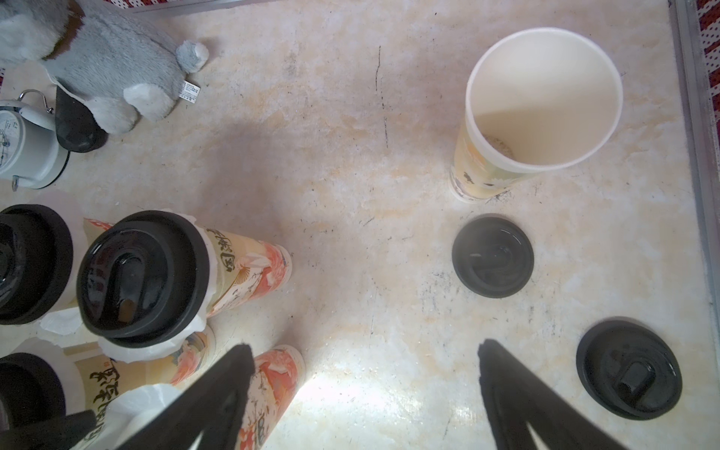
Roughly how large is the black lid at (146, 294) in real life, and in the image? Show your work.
Physical size ≈ 8.3 cm
Endpoints: (124, 219), (161, 341)
Size in pixels = √((161 − 124)² + (341 − 219)²) = 127 px
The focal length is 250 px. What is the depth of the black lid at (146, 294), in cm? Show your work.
Depth = focal length × physical size ÷ size in pixels = 250 × 8.3 ÷ 127 = 16.3 cm
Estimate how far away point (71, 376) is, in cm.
19.8
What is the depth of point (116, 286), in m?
0.171
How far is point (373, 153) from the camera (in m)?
0.352
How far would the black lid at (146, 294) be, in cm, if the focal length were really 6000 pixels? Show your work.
Depth = focal length × physical size ÷ size in pixels = 6000 × 8.3 ÷ 127 = 392.1 cm
